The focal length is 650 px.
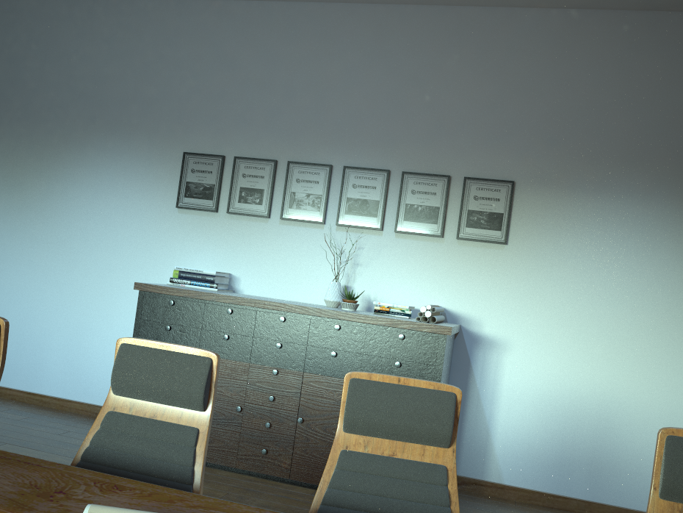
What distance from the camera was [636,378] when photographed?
4.62 metres

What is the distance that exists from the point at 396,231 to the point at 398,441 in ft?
10.2

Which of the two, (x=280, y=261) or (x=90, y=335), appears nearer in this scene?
(x=280, y=261)

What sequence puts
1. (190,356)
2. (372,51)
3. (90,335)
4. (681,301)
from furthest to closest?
(90,335) → (372,51) → (681,301) → (190,356)

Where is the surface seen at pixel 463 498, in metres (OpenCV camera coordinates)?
(0.88, 1.75, 4.63)

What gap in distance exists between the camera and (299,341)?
4.51 metres

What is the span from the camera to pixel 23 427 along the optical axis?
504 centimetres

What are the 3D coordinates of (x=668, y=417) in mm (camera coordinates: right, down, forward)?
(2327, 1146, 4551)

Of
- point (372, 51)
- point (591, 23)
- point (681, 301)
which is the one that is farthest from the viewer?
point (372, 51)

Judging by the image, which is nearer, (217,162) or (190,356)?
(190,356)

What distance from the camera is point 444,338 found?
4.26 meters

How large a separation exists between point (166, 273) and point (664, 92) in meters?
4.18

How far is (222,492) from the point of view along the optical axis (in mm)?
4114

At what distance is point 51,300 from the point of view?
232 inches

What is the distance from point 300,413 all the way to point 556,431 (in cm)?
190

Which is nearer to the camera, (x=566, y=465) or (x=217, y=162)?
(x=566, y=465)

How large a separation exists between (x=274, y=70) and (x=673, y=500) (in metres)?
4.59

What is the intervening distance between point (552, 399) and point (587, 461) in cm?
50

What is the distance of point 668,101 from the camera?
15.5 ft

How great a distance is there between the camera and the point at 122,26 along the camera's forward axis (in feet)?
19.4

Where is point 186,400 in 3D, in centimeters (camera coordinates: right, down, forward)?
(-52, 49, 220)

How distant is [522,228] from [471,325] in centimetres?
83

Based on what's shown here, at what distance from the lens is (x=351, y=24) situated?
538 centimetres
